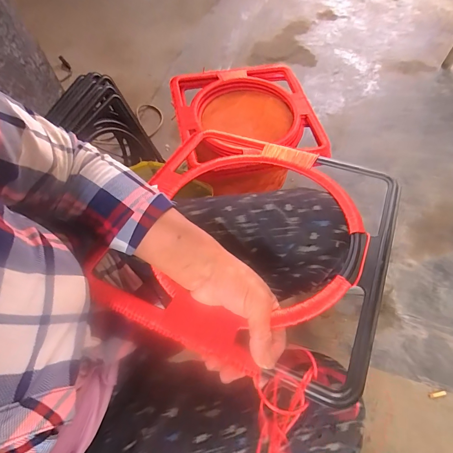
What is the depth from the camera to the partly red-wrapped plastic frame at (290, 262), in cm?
40.2
